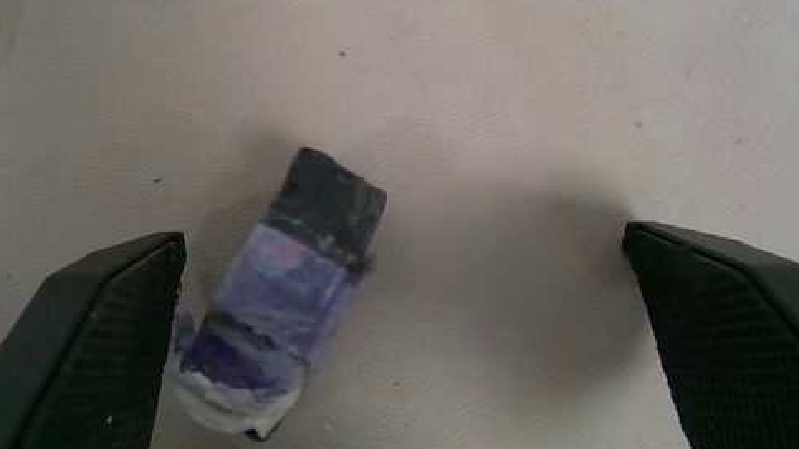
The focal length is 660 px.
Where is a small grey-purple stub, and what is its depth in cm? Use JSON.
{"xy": [278, 295], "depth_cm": 8.7}
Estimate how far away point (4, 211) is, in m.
0.107
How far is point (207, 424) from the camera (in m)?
0.088
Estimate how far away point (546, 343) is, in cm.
10.1
